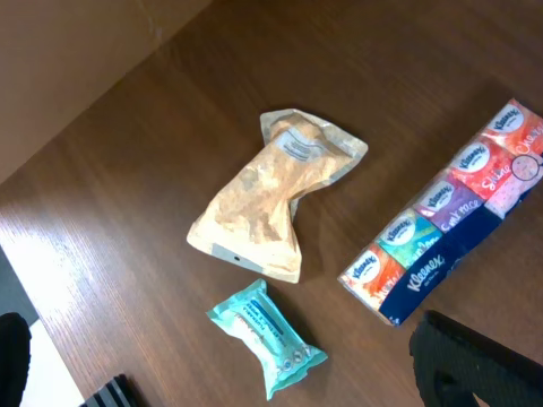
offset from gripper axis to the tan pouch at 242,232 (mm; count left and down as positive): -9, 155
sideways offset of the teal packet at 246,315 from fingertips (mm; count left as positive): -12
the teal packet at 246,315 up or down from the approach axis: down
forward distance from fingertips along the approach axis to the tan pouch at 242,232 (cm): 31.6
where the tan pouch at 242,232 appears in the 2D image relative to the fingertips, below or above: above
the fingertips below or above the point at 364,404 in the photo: above
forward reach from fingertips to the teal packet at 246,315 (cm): 24.1
